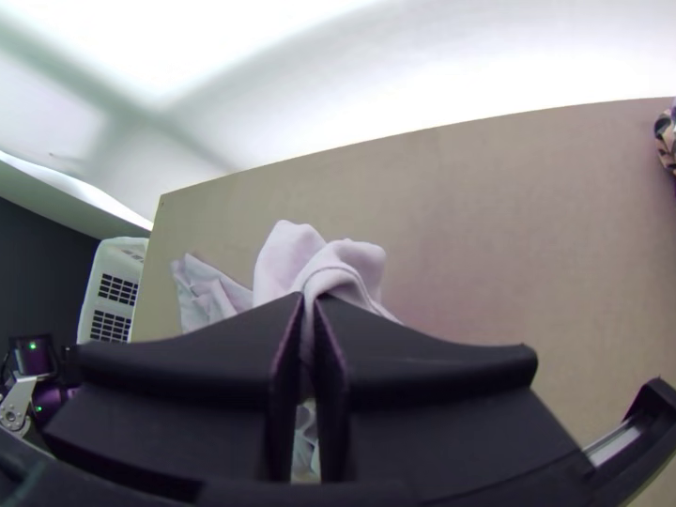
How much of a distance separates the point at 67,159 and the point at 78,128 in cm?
18.5

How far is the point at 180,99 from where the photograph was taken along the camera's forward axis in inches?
17.76

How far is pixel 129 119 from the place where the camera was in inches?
19.18

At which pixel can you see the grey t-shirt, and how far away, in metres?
(209, 295), 0.467 metres

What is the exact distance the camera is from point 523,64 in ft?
1.069

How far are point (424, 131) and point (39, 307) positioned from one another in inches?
64.88

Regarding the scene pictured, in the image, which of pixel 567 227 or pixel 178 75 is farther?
pixel 178 75

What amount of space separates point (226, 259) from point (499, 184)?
0.401 metres

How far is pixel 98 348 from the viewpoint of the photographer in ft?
0.120

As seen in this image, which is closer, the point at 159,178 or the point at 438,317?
the point at 438,317

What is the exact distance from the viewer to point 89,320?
0.791m

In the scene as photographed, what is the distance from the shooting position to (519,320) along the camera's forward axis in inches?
10.74

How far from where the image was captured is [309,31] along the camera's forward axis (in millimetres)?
328

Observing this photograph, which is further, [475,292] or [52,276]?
[52,276]

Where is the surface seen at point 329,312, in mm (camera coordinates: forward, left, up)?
(81, 2, -15)

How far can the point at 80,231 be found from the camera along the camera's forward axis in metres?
1.192

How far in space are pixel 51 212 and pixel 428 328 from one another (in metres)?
1.473

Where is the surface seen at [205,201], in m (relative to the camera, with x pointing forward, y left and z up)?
(0.562, 0.248, 0.094)
